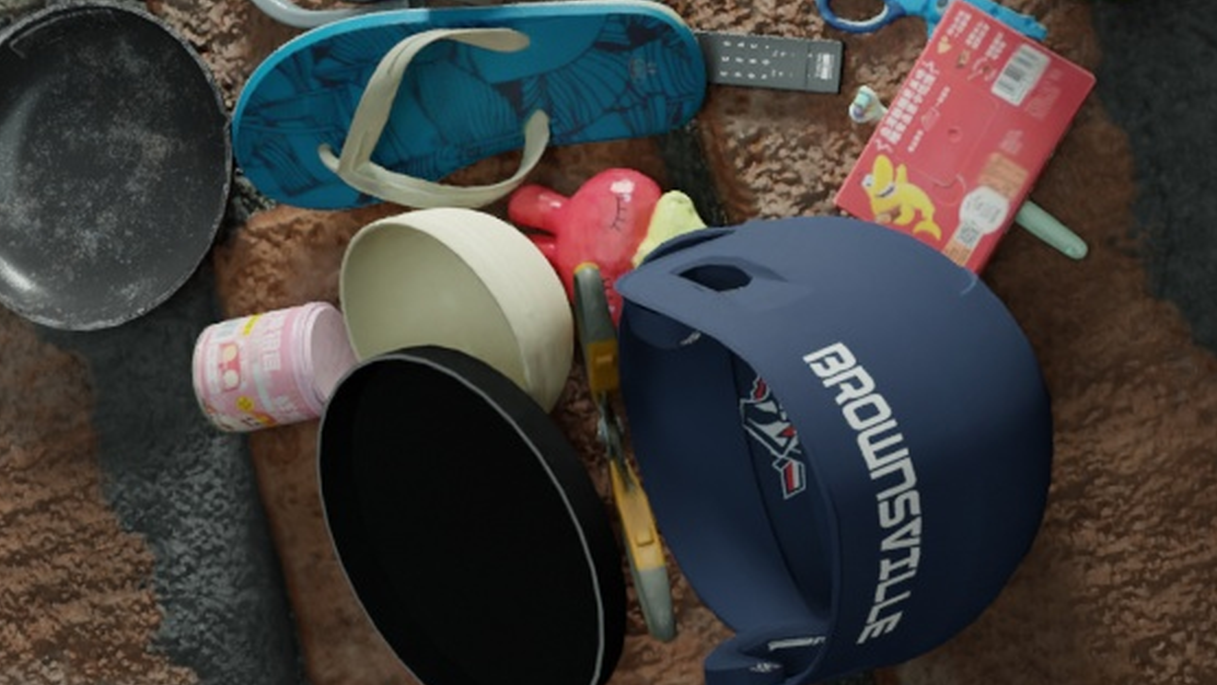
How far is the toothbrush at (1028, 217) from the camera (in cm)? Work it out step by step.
Edge pixels: (852, 98), (1086, 254)
Physical size across the line of sight ≈ 15.6 cm
Apparent size = √((1086 − 852)² + (254 − 98)²) = 281 px
Focal length ≈ 2010 px
Depth = focal length × physical size / apparent size = 2010 × 15.6 / 281 = 111.6 cm
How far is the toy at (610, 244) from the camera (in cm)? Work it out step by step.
Edge pixels: (507, 201), (621, 304)
Physical size across the line of sight ≈ 8.8 cm
Apparent size = √((621 − 507)² + (304 − 201)²) = 154 px
Depth = focal length × physical size / apparent size = 2010 × 8.8 / 154 = 114.9 cm
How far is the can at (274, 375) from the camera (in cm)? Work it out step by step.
Edge pixels: (193, 387), (354, 354)
Physical size across the line of sight ≈ 9.7 cm
Apparent size = √((354 − 193)² + (387 − 354)²) = 164 px
Depth = focal length × physical size / apparent size = 2010 × 9.7 / 164 = 118.9 cm
